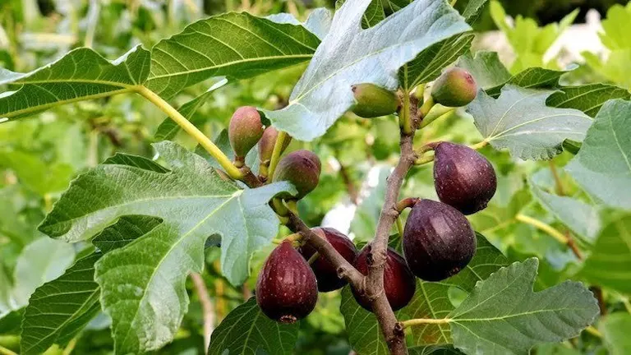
what is distance of the large fig leaf at pixel <227, 50> to the camera -> Roughly 79.9 cm.
What is the distance between the camera and point <474, 173>? -> Maybe 71.3 cm.
Tell me if the small green fig at pixel <244, 131> is beyond 140 cm from the camera. Answer yes or no. -> no
